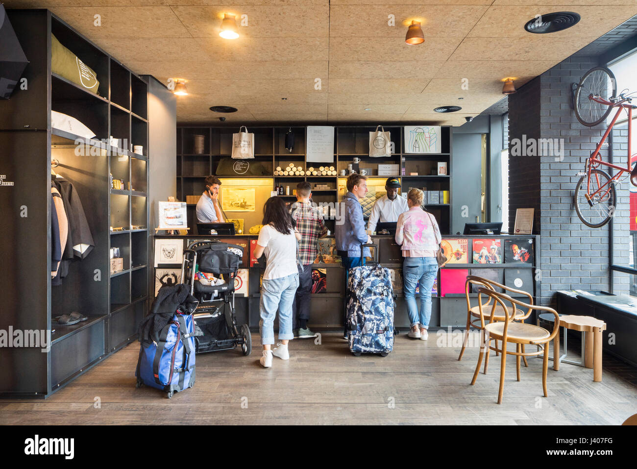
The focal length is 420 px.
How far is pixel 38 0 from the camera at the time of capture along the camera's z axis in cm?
317

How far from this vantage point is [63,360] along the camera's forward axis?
11.2ft

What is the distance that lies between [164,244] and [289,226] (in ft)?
6.20

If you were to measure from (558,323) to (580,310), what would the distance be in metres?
1.83

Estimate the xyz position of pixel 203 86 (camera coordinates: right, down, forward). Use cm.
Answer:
(-150, -192, 548)

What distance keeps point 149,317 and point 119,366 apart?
106 cm

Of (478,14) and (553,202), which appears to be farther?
(553,202)

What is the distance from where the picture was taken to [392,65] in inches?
185

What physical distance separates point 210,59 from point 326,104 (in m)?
2.26

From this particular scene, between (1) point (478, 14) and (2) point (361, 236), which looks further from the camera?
(2) point (361, 236)

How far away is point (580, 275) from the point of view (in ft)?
16.6

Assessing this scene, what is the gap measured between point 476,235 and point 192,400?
3556mm

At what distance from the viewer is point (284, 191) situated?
7789 mm

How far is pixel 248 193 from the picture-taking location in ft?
25.9

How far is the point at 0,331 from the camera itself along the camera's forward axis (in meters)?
3.19

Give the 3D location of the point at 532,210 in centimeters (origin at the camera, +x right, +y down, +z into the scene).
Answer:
(264, -30, 518)

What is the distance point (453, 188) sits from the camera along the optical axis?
8.97m

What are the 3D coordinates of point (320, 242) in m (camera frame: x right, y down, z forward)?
(0.03, 0.10, 4.99)

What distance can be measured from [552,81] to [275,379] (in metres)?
4.63

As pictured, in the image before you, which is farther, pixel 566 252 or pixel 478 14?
pixel 566 252

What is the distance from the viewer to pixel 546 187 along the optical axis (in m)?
5.04
